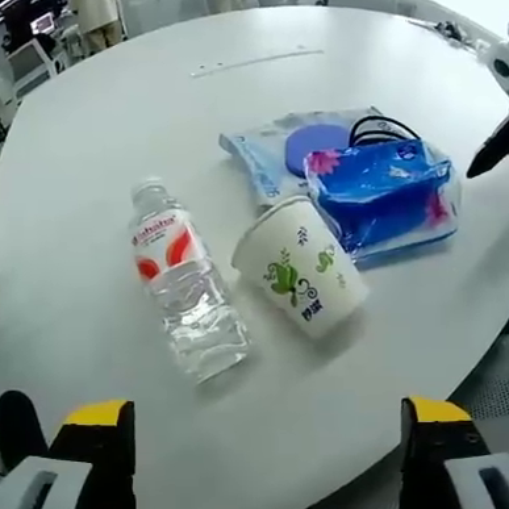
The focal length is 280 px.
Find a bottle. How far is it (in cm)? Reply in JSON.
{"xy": [184, 297], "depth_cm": 17.3}
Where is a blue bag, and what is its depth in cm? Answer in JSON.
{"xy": [384, 195], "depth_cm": 20.9}
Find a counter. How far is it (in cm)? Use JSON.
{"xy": [101, 140], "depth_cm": 32.0}
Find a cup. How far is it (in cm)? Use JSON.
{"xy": [301, 278], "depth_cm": 16.8}
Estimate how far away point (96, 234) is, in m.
0.25
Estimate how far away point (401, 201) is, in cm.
21.4
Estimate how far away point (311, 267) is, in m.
0.17
